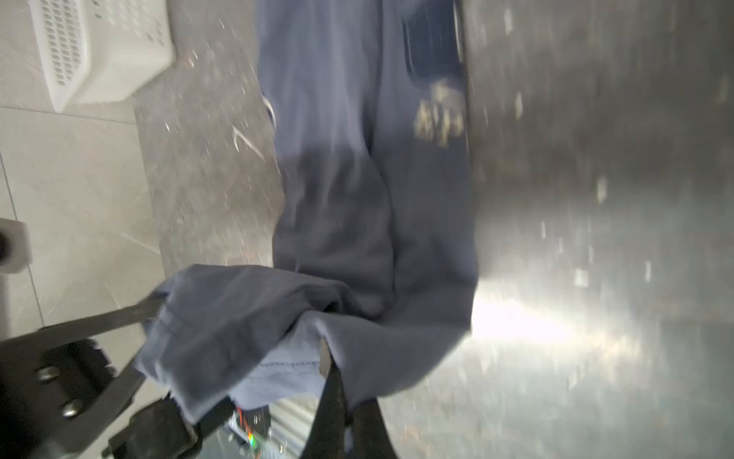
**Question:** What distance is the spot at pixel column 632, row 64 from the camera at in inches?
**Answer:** 5

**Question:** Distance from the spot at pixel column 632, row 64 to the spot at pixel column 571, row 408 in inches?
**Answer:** 7

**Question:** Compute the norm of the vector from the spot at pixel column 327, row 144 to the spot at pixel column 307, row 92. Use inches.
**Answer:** 2

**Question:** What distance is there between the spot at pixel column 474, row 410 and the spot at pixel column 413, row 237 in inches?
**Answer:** 5

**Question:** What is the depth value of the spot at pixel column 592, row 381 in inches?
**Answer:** 6

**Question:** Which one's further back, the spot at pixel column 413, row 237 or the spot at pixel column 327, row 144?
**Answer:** spot at pixel column 327, row 144

